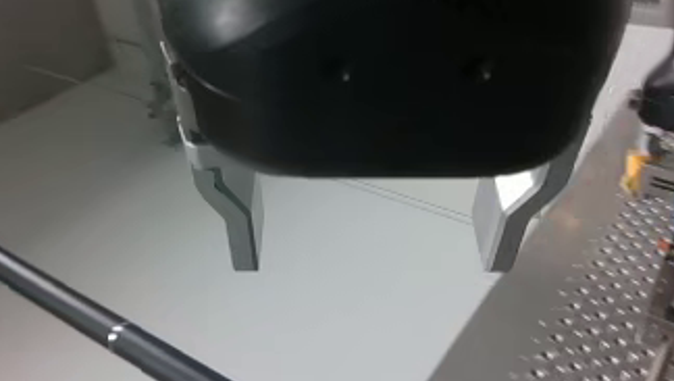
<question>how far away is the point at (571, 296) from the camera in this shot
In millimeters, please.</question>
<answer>514 millimeters</answer>
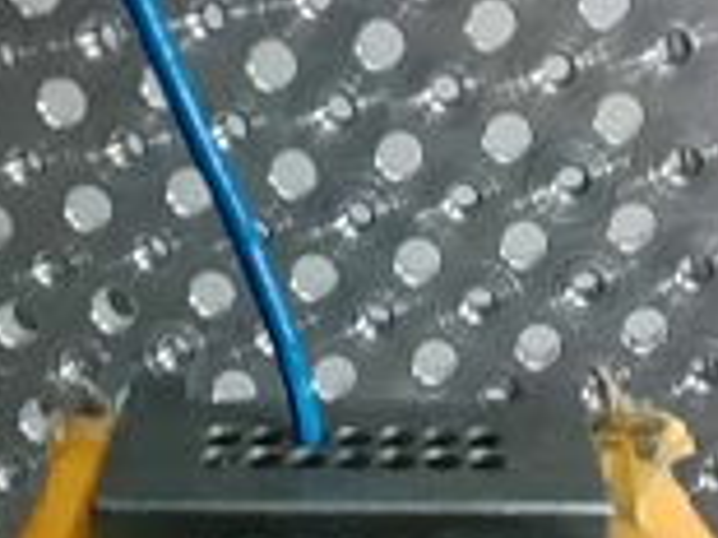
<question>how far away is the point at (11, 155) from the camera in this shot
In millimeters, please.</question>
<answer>269 millimeters</answer>
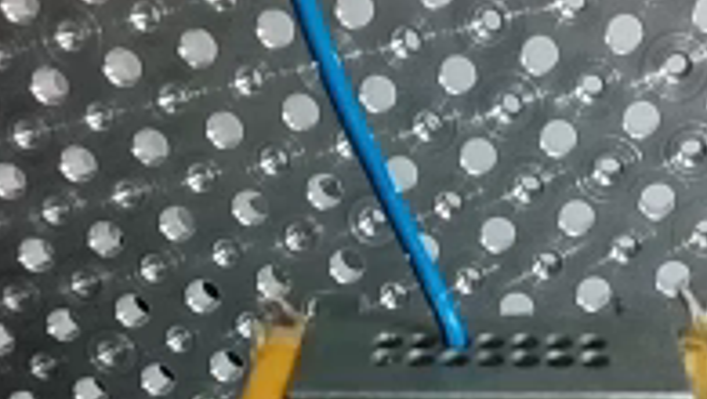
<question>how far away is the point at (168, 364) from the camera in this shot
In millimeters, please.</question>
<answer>300 millimeters</answer>
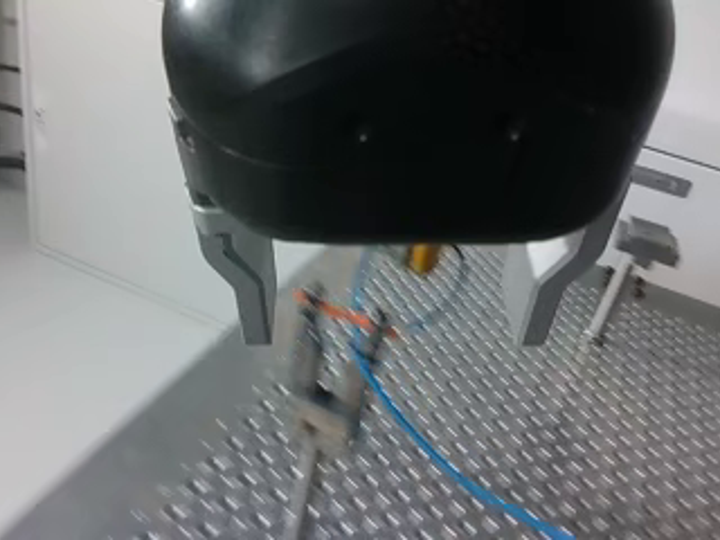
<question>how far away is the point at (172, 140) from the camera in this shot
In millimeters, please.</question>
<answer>1449 millimeters</answer>
